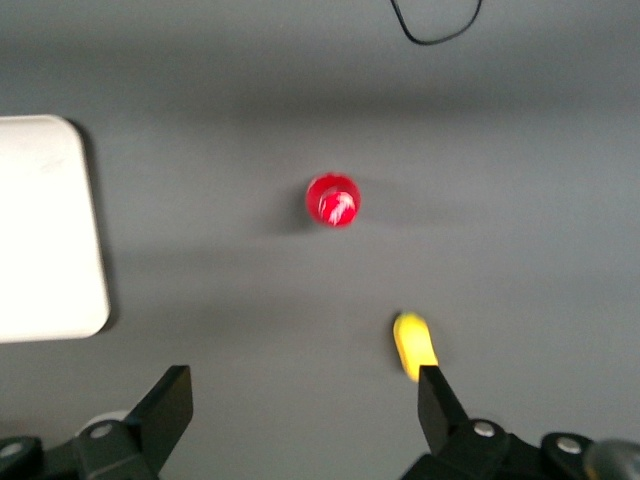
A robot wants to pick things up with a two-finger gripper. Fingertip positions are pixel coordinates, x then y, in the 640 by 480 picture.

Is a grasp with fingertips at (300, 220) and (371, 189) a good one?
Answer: Yes

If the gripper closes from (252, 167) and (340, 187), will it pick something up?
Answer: No

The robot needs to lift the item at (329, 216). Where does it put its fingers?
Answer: [[292, 187], [375, 214]]

